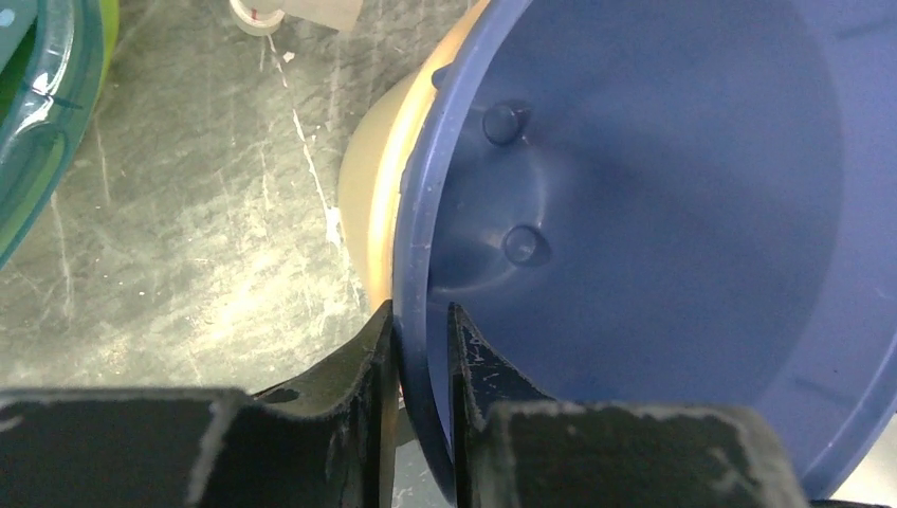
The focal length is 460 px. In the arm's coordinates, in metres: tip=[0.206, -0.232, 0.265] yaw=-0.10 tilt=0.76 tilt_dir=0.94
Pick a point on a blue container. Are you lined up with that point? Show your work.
Blue container: at (648, 205)
Going straight down, the gripper lands at: (305, 207)
Error right in the picture ≈ 0.139 m
Error up in the picture ≈ 0.023 m
Picture right, in the arm's axes = (cos(yaw), sin(yaw)) = (cos(-0.10), sin(-0.10)) = (0.995, -0.100)
Picture up, in the arm's axes = (-sin(yaw), cos(yaw)) = (0.100, 0.995)
Move = error right × picture right + error up × picture up = 0.139 × (0.995, -0.100) + 0.023 × (0.100, 0.995) = (0.141, 0.009) m
New position = tip + move = (0.206, -0.232) + (0.141, 0.009) = (0.347, -0.223) m
Distance to move = √(0.141² + 0.009²) = 0.141 m
Lined up (within 0.02 m)? 0.141 ≥ 0.02, so no
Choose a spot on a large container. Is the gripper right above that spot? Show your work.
Large container: at (57, 42)
Going straight down, the gripper lands at: (305, 207)
Error right in the picture ≈ -0.112 m
Error up in the picture ≈ 0.090 m
Picture right, in the arm's axes = (cos(yaw), sin(yaw)) = (cos(-0.10), sin(-0.10)) = (0.995, -0.100)
Picture up, in the arm's axes = (-sin(yaw), cos(yaw)) = (0.100, 0.995)
Move = error right × picture right + error up × picture up = -0.112 × (0.995, -0.100) + 0.090 × (0.100, 0.995) = (-0.102, 0.101) m
New position = tip + move = (0.206, -0.232) + (-0.102, 0.101) = (0.104, -0.131) m
Distance to move = √((-0.102)² + 0.101²) = 0.144 m
Lined up (within 0.02 m)? 0.144 ≥ 0.02, so no
